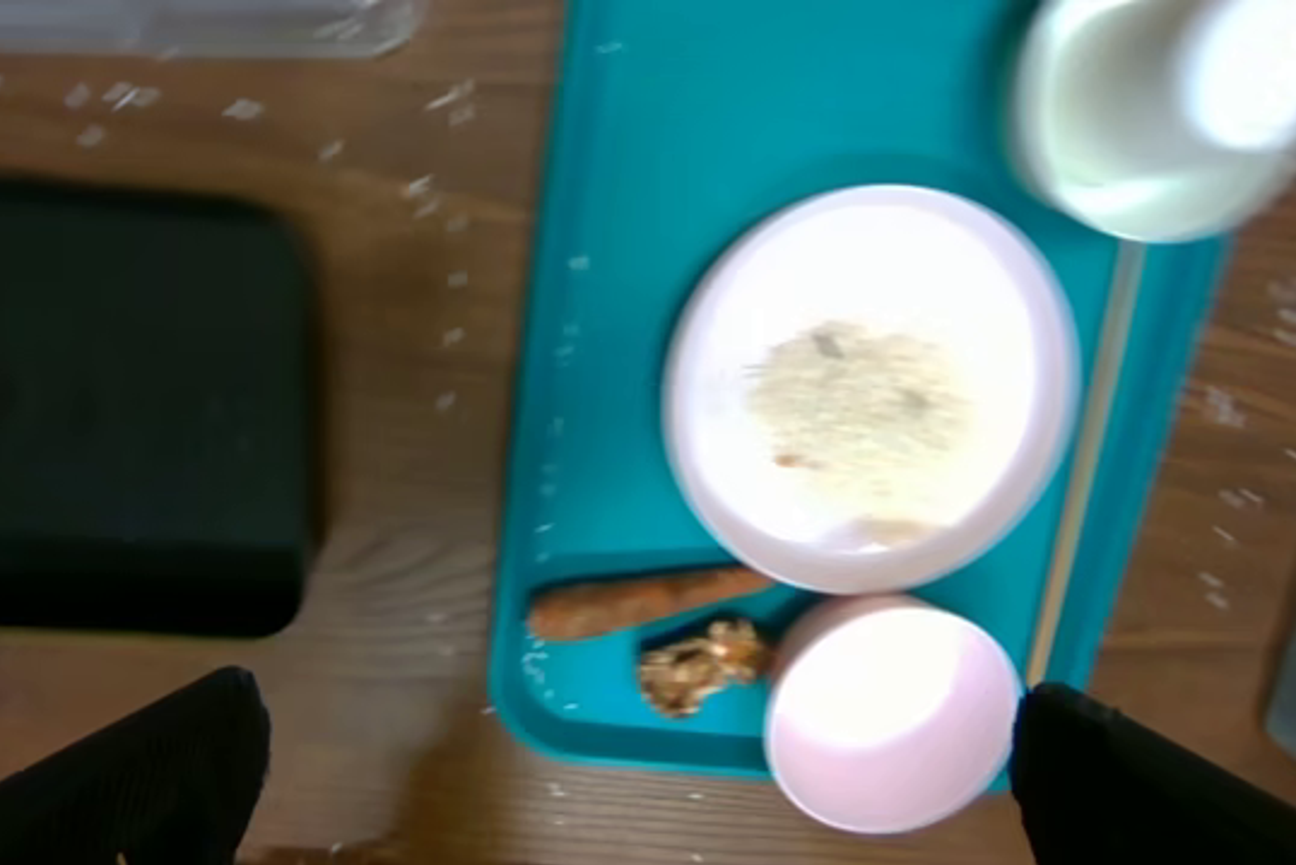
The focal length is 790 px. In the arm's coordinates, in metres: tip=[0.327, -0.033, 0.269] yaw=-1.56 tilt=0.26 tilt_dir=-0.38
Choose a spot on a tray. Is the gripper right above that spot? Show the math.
Tray: pixel (745, 104)
Spot straight below the gripper: (583, 380)
Offset right in the picture ≈ 0.069 m
Offset up in the picture ≈ 0.119 m
Picture right, in the arm's axes = (cos(yaw), sin(yaw)) = (cos(-1.56), sin(-1.56)) = (0.011, -1.000)
Picture up, in the arm's axes = (-sin(yaw), cos(yaw)) = (1.000, 0.011)
Move = offset right * picture right + offset up * picture up = 0.069 * (0.011, -1.000) + 0.119 * (1.000, 0.011) = (0.120, -0.068) m
Target = tip + move = (0.327, -0.033) + (0.120, -0.068) = (0.447, -0.101) m
Distance to move = sqrt(0.120^2 + (-0.068)^2) = 0.138 m
Lined up (within 0.02 m)? 0.138 >= 0.02, so no
